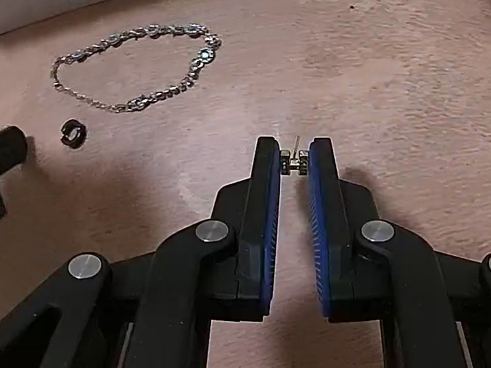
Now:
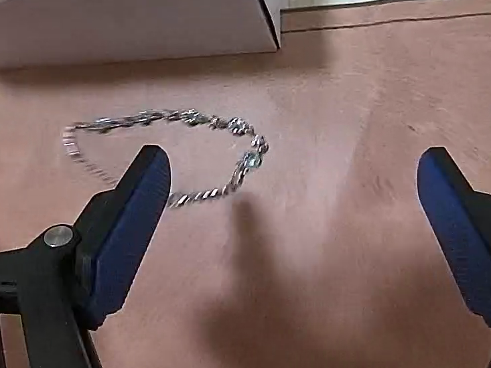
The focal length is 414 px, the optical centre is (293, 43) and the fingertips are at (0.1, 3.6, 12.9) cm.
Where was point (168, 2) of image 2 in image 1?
out of view
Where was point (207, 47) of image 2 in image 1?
out of view
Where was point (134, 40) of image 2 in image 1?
out of view
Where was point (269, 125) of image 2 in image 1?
[221, 24]
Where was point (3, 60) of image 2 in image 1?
out of view
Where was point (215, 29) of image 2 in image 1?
out of view
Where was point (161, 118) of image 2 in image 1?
[130, 37]
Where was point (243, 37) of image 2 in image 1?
out of view
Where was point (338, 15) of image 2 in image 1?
out of view
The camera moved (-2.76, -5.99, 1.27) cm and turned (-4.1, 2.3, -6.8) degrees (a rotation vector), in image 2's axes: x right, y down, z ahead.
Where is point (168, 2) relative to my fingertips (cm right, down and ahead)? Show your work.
Same point in image 1: out of view, so can't triangulate
Depth by eye: about 14.1 cm
Right of the camera: about -4.4 cm
Down from the camera: about -1.5 cm
From the fingertips = (right, down, depth) - fingertips = (-4.4, -1.5, 14.1) - (0.1, 3.6, 12.9) = (-4.5, -5.1, 1.2) cm
Between the fingers? no
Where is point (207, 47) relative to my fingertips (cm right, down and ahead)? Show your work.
Same point in image 1: out of view, so can't triangulate
Depth by eye: about 17.7 cm
Right of the camera = (x - centre x) * depth / focal length = (207 - 293) * 17.7 / 414 = -3.7 cm
Down from the camera = (y - centre y) * depth / focal length = (47 - 43) * 17.7 / 414 = 0.2 cm
From the fingertips = (right, down, depth) - fingertips = (-3.7, 0.2, 17.7) - (0.1, 3.6, 12.9) = (-3.8, -3.4, 4.8) cm
Between the fingers? no
